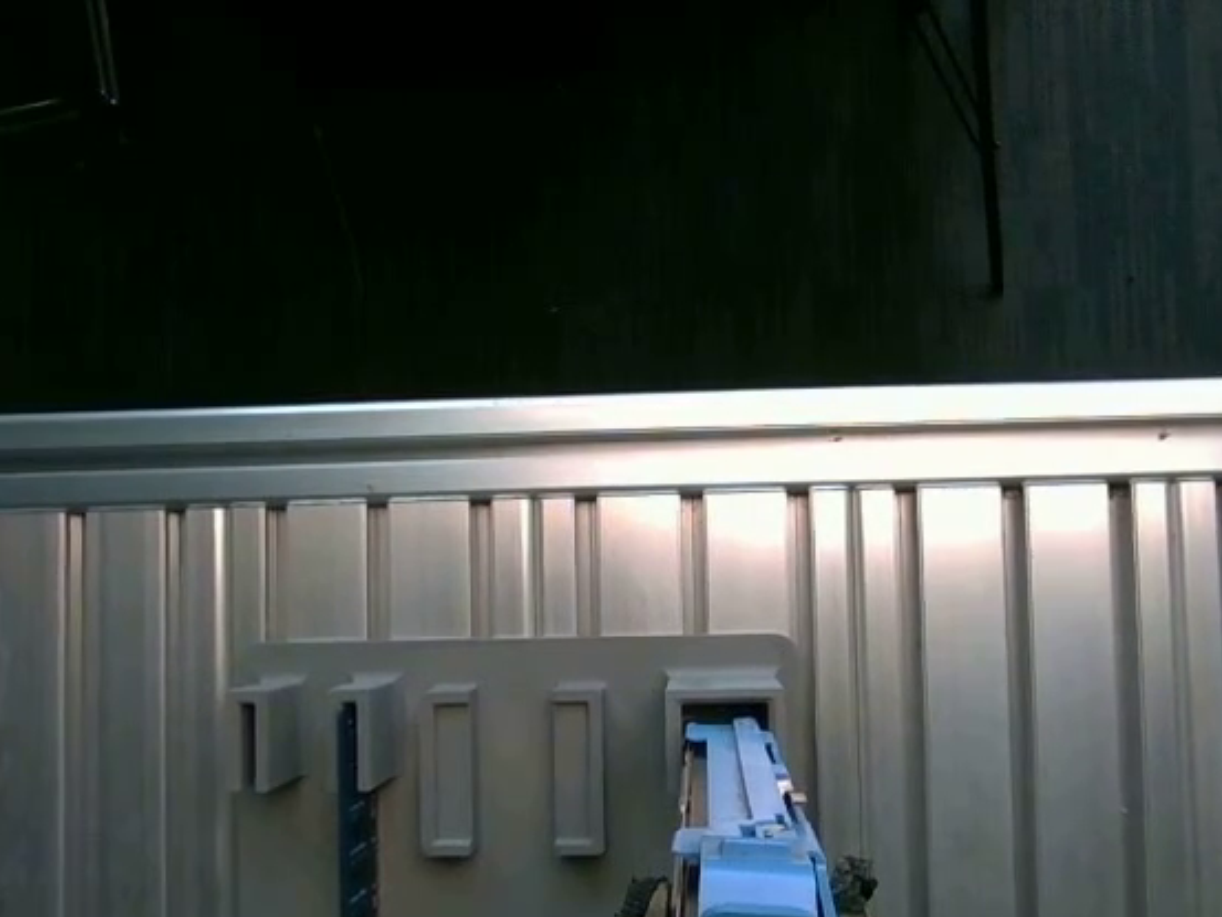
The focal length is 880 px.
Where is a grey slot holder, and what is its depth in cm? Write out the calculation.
Location: (270, 705)
Edge pixels: (265, 679), (267, 792)
Size in pixels = √((267 - 265)² + (792 - 679)²) = 113 px
Actual size ≈ 3.8 cm
Distance = focal length · actual size / size in pixels = 880 · 3.8 / 113 = 29.6 cm
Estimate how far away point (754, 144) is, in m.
1.114
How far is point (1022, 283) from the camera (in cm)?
109.4
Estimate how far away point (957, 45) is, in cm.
109.1
